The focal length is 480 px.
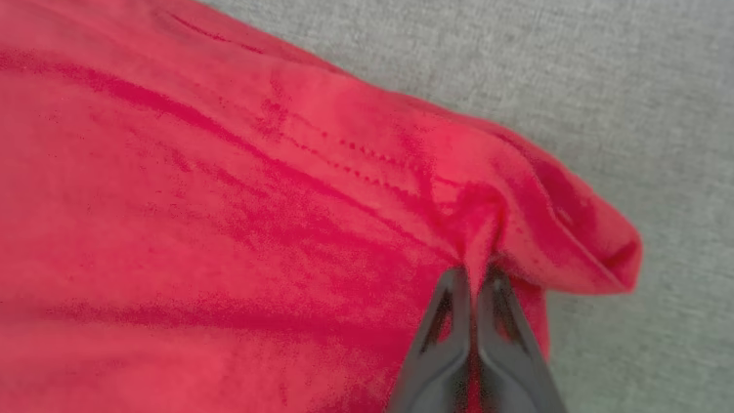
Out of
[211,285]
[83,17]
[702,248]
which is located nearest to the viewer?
[702,248]

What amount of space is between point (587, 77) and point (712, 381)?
87 millimetres

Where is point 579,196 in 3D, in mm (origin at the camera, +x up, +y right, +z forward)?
(3, 53, 114)

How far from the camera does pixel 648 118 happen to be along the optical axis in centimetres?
11.7

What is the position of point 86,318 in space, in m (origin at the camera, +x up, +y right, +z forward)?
(-0.030, -0.074, 0.139)

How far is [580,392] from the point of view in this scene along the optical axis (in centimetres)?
10.8

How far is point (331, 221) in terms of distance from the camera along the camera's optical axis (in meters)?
0.131

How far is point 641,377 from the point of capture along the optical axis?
105 mm

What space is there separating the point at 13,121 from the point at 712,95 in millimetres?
196

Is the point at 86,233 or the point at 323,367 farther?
the point at 86,233

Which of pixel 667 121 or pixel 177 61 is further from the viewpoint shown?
pixel 177 61

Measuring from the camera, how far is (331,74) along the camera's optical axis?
0.427ft

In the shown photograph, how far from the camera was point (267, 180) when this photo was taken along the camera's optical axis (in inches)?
5.40

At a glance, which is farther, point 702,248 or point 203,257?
point 203,257

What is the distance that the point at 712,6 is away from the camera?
12.2 centimetres

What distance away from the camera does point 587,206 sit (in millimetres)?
113

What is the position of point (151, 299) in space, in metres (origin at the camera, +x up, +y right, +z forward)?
(-0.025, -0.056, 0.136)

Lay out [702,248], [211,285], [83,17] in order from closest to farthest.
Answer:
[702,248]
[211,285]
[83,17]

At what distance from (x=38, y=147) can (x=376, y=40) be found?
3.93 inches

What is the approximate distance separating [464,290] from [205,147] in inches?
3.30

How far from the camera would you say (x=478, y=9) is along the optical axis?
134 mm

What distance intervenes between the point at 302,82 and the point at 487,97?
4.8cm

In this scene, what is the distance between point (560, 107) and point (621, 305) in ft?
0.180
